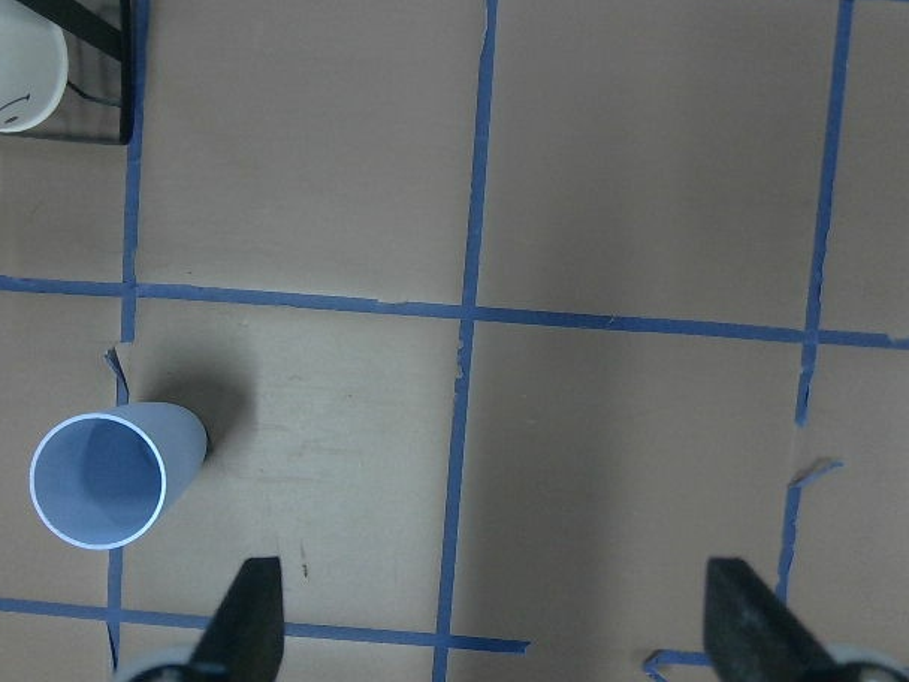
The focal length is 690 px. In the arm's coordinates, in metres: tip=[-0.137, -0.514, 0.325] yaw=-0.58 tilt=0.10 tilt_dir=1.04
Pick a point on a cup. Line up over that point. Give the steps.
Cup: at (109, 468)
Where the gripper would land: (459, 400)
Error right in the picture ≈ -0.236 m
Error up in the picture ≈ -0.040 m
Picture right, in the arm's axes = (cos(yaw), sin(yaw)) = (cos(-0.58), sin(-0.58)) = (0.836, -0.548)
Picture up, in the arm's axes = (-sin(yaw), cos(yaw)) = (0.548, 0.836)
Move = error right × picture right + error up × picture up = -0.236 × (0.836, -0.548) + (-0.040) × (0.548, 0.836) = (-0.219, 0.096) m
Goal = tip + move = (-0.137, -0.514) + (-0.219, 0.096) = (-0.356, -0.418) m
Distance to move = √((-0.219)² + 0.096²) = 0.239 m
Lined up before the move (within 0.02 m)? 0.239 ≥ 0.02, so no
